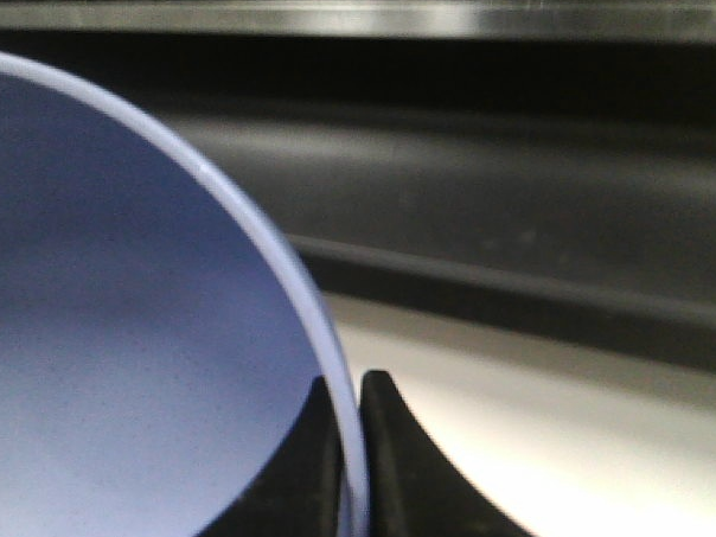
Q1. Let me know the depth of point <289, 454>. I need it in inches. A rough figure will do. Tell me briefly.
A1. The z-distance from the camera to point <289, 454> is 3in.

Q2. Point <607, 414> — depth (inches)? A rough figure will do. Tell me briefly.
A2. Point <607, 414> is at a depth of 12in.

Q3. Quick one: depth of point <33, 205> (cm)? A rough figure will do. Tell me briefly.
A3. The distance from the camera to point <33, 205> is 13cm.

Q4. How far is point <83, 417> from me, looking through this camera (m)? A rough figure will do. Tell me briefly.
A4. The camera is separated from point <83, 417> by 0.15m.

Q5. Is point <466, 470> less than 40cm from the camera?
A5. Yes

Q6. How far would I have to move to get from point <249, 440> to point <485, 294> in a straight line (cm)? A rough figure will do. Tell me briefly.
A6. The vector from point <249, 440> to point <485, 294> has a length of 16cm.

